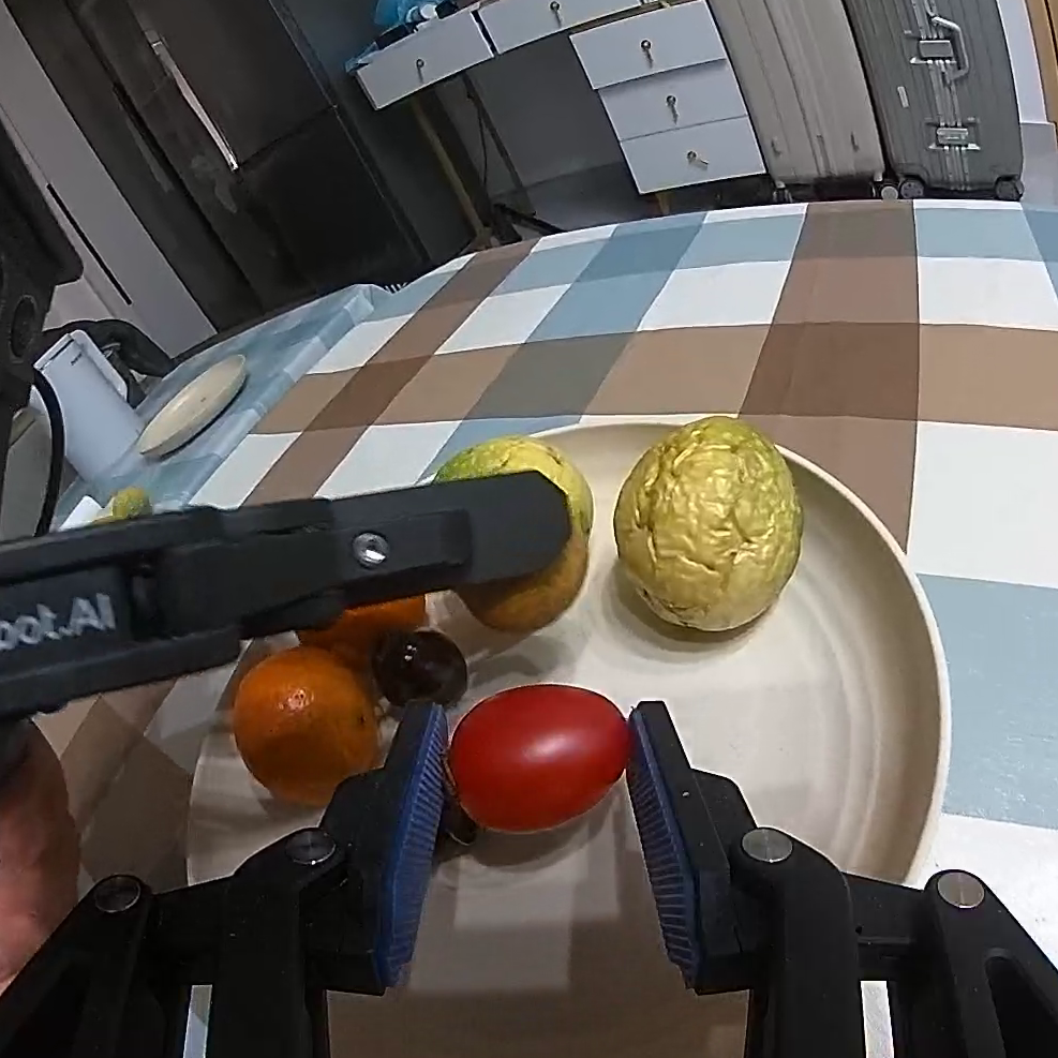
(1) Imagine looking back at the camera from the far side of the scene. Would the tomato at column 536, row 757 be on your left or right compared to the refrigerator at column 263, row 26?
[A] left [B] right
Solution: [A] left
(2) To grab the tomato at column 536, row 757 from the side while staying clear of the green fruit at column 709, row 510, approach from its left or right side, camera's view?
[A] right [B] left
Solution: [B] left
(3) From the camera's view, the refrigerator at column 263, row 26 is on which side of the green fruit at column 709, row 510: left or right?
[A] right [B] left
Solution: [B] left
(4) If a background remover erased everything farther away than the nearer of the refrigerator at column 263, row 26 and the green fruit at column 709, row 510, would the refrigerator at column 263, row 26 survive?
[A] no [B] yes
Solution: [A] no
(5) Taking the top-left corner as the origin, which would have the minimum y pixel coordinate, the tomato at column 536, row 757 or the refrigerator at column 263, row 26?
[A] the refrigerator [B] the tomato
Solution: [A] the refrigerator
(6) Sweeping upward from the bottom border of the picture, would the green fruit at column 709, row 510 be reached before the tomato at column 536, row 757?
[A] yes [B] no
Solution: [B] no
